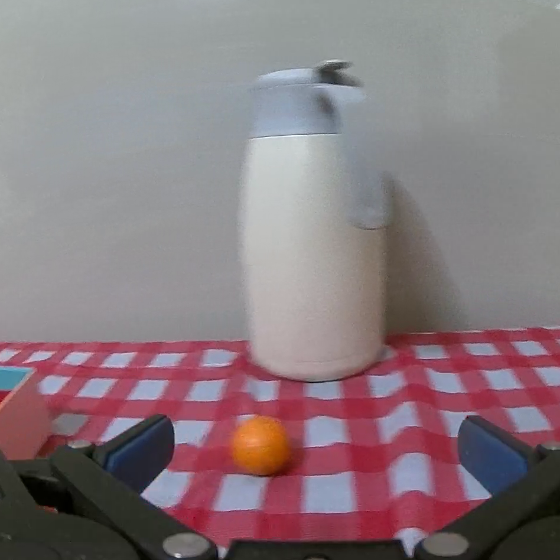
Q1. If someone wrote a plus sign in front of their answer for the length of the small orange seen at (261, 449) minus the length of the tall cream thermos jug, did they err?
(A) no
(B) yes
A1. B

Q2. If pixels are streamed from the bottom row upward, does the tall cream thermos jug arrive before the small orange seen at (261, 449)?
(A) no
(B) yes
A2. A

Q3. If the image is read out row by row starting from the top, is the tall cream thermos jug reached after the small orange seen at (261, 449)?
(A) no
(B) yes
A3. A

